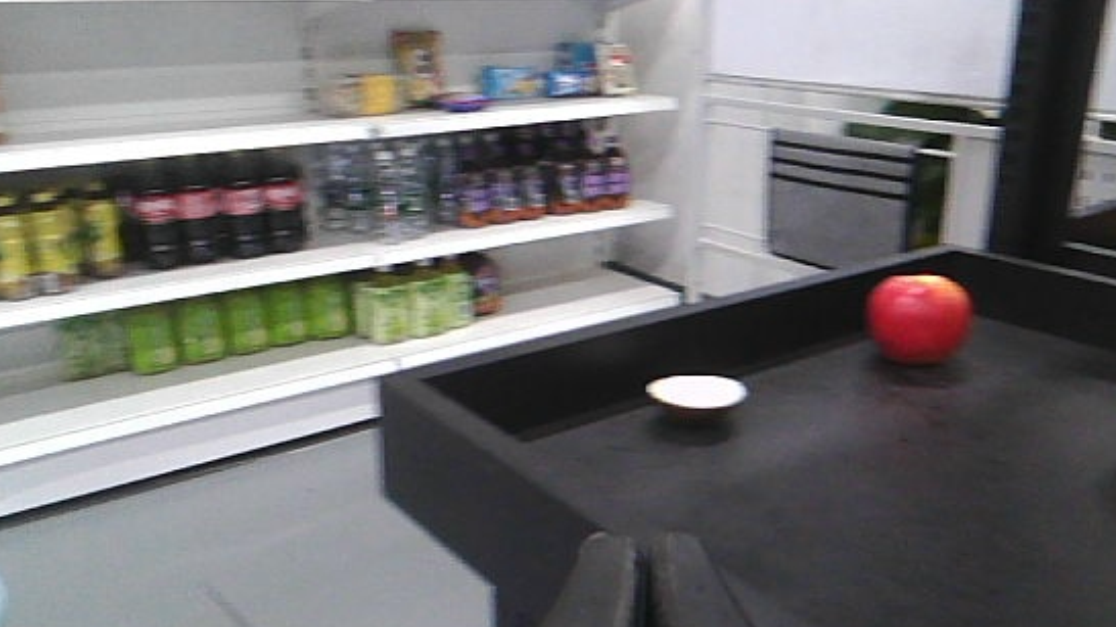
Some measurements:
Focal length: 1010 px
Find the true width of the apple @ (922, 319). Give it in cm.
About 10.0 centimetres.
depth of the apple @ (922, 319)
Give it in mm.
Roughly 986 millimetres.
